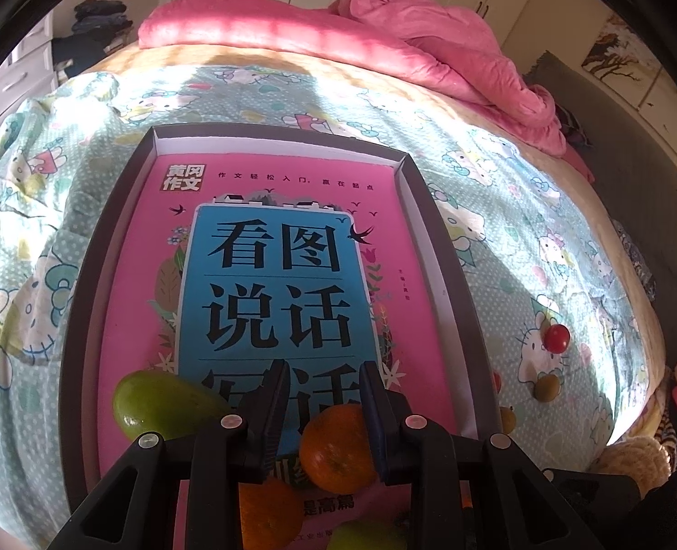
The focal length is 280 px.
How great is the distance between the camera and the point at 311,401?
13.4 centimetres

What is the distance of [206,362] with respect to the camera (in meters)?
0.127

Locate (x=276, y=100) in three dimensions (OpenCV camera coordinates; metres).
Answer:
(-0.075, -0.222, 0.301)

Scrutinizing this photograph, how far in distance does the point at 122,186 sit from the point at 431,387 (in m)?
0.240

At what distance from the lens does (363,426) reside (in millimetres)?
100

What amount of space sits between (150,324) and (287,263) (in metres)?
0.091

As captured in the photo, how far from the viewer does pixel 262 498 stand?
82 mm

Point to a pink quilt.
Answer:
(379,39)

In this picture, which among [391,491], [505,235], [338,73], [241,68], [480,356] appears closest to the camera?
[391,491]

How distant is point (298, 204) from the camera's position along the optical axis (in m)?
0.202

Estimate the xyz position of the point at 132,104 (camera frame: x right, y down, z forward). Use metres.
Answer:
(-0.250, -0.220, 0.230)

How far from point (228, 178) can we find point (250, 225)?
0.166 ft

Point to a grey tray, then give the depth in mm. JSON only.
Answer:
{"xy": [460, 276], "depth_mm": 179}

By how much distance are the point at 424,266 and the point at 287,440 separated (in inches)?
6.02

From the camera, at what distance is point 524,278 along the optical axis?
10.44 inches

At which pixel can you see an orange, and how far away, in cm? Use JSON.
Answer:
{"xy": [338, 453], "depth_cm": 9.1}

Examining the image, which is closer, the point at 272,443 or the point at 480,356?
the point at 272,443

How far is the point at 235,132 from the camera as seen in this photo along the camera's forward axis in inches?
7.67

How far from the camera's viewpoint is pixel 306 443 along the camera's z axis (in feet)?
0.322

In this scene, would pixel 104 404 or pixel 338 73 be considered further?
pixel 338 73
